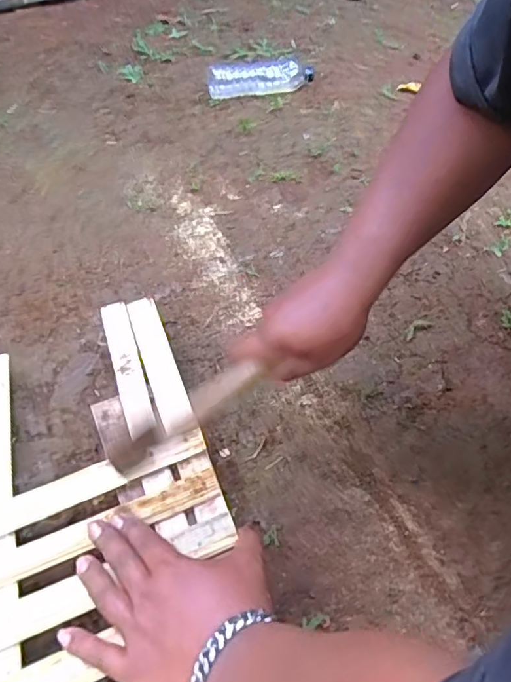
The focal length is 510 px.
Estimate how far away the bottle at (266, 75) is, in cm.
108.1
